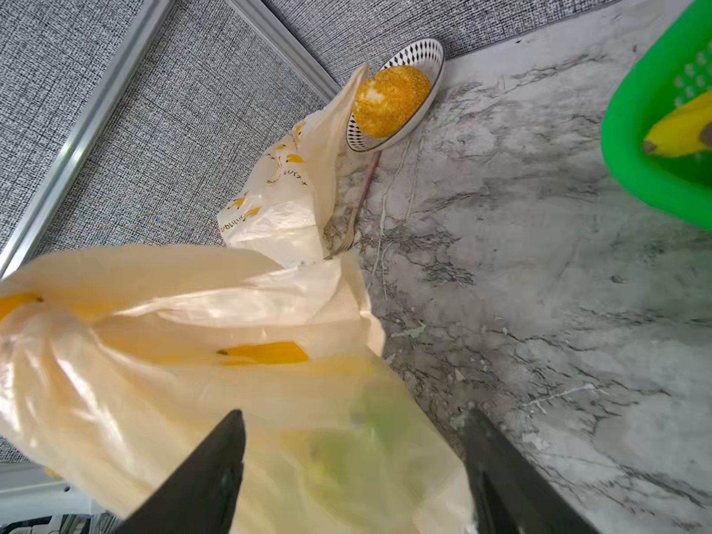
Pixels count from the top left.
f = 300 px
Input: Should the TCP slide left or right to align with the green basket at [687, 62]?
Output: Right
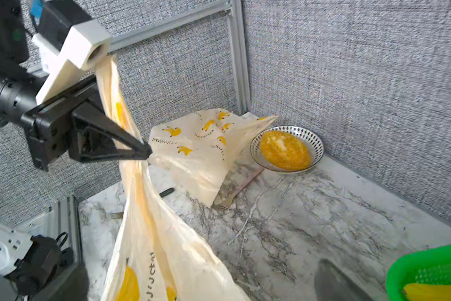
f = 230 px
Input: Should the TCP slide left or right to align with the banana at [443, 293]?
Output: Right
